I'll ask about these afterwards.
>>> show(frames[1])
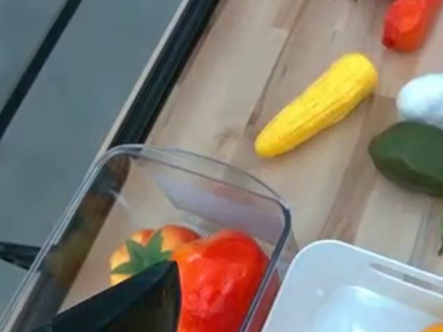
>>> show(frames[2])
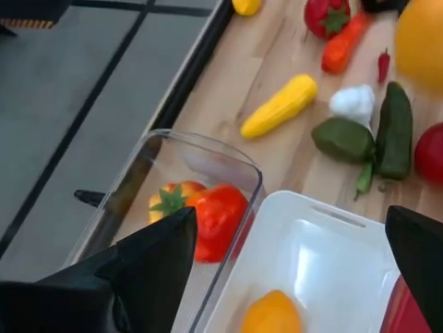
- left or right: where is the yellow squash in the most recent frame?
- right
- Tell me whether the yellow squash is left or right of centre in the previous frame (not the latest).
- right
